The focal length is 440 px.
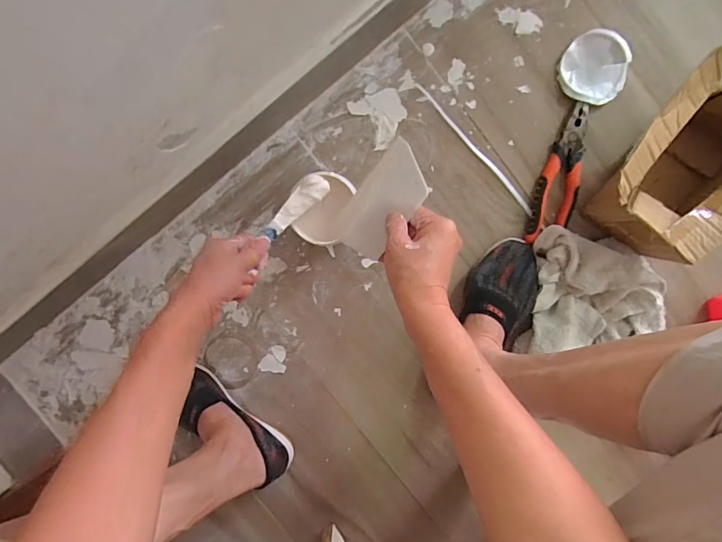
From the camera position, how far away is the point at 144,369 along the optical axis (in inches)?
14.16

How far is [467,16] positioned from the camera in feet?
1.896

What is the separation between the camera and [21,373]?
0.703 m

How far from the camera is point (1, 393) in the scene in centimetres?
67.4

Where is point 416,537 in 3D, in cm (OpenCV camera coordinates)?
(8.8, 42.3, 70.1)

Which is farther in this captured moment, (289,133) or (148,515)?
(289,133)

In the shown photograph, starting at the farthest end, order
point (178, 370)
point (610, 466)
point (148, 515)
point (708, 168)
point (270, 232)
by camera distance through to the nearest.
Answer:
point (610, 466) → point (708, 168) → point (270, 232) → point (178, 370) → point (148, 515)

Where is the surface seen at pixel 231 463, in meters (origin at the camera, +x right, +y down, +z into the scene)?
(-0.166, 0.247, 0.566)

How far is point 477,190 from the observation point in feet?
2.007

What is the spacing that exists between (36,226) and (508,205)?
563mm

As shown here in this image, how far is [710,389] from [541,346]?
29.3 centimetres

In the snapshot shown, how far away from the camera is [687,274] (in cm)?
60.9

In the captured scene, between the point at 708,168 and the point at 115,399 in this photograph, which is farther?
the point at 708,168

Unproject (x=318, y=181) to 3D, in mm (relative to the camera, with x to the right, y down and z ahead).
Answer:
(-48, -101, 496)

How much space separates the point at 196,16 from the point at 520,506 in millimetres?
423

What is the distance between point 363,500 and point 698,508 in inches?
20.41

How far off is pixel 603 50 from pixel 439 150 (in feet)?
0.772

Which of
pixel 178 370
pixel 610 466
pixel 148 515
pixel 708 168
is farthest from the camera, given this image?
pixel 610 466

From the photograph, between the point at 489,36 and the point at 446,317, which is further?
the point at 489,36

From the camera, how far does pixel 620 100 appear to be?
590 millimetres

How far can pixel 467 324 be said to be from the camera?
1.886 ft

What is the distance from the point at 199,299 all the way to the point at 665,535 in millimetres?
388

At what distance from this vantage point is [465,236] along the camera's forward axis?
0.622 metres
